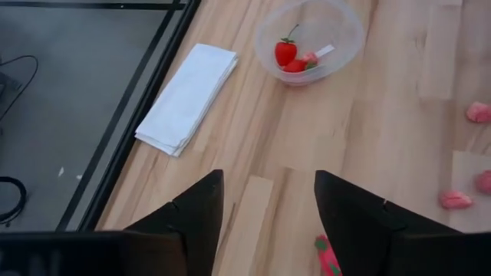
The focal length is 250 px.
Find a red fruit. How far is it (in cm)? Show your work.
Location: (285, 49)
Edge pixels: (276, 45), (295, 45)
Size in the image = 295 - 276 = 19 px
True size ≈ 3.4 cm
Depth = focal length * true size / size in the image = 250 * 3.4 / 19 = 44.7 cm
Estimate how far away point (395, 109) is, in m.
0.384
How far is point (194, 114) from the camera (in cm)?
46.5
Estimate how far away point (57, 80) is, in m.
1.979
